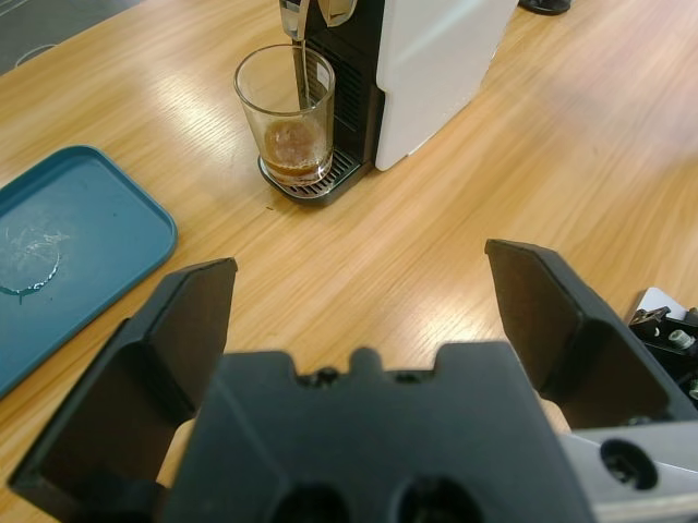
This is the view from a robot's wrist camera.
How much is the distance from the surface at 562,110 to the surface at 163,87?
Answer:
18.9 inches
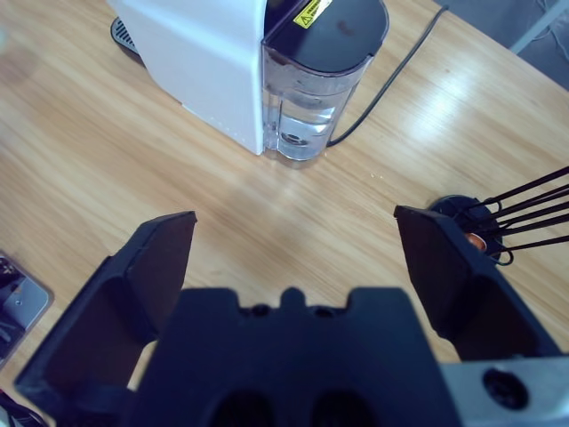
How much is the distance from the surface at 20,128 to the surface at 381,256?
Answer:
19.3 inches
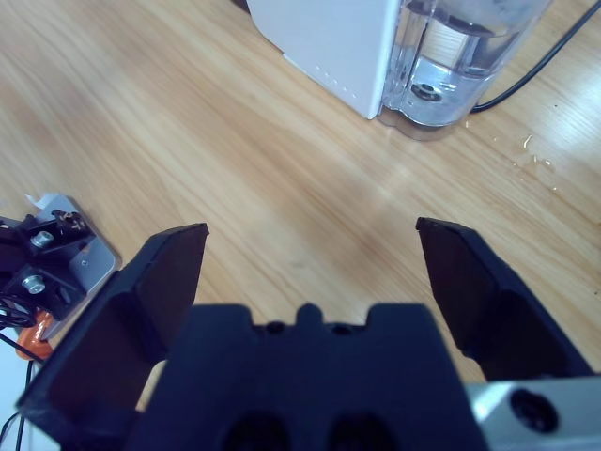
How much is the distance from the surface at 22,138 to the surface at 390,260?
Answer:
17.6 inches
